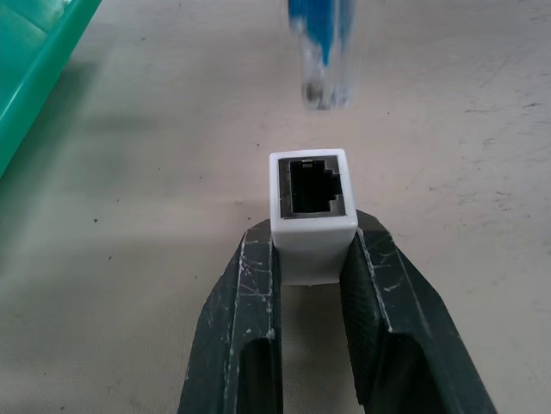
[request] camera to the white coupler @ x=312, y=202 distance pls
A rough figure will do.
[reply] Maybe 9 centimetres.
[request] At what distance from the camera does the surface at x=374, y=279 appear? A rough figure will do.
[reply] Close to 7 centimetres.
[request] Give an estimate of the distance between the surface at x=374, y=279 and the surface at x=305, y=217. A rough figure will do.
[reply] Around 2 centimetres, point to point.
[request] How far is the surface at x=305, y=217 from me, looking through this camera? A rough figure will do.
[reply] Somewhere near 8 centimetres.
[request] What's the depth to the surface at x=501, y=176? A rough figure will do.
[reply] I'd say 12 centimetres.
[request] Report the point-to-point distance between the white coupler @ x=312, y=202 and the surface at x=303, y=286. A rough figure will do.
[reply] They're about 3 centimetres apart.
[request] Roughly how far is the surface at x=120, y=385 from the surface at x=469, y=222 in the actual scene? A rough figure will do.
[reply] Estimated: 11 centimetres.
